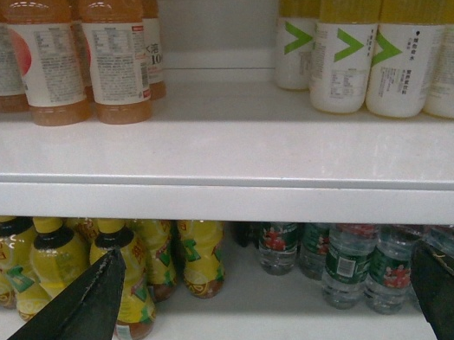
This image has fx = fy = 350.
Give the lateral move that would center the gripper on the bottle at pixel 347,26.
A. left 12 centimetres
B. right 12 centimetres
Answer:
B. right 12 centimetres
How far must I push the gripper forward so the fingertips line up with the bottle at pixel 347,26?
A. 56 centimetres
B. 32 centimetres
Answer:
B. 32 centimetres
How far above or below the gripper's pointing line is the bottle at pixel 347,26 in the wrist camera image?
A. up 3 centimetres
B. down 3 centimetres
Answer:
A. up 3 centimetres
